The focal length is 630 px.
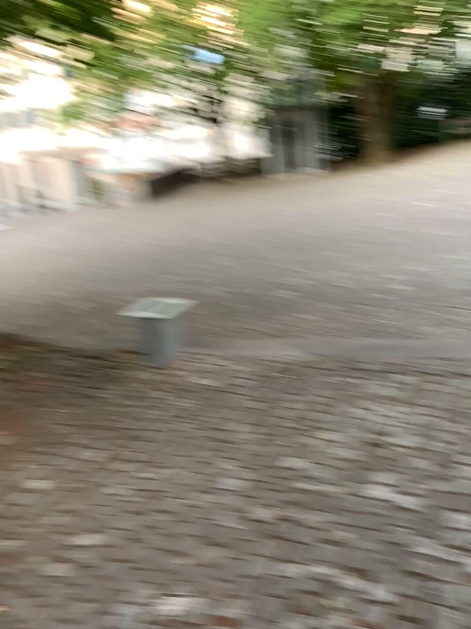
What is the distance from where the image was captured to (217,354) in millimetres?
4384

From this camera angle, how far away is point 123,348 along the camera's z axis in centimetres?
464

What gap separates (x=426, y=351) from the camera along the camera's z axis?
3917mm

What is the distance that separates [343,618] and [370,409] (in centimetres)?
148

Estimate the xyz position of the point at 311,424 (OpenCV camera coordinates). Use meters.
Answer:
(0.39, 0.56, 3.17)

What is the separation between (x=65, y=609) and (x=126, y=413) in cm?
159

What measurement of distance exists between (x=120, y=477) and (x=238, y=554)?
0.86 m

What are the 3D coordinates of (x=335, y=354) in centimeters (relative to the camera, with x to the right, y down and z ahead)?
(65, 26, 409)

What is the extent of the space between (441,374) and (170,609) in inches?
84.9

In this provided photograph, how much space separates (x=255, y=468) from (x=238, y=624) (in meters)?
0.94

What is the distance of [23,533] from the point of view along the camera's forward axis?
2.55 m

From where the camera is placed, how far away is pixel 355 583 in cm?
202

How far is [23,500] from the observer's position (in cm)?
280

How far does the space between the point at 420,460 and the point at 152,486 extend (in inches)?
46.6

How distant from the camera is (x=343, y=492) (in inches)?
100

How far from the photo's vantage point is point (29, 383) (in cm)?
417

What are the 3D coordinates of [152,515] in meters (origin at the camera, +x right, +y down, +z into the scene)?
(-0.34, 0.83, 2.55)

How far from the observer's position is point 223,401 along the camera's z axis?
3.60m
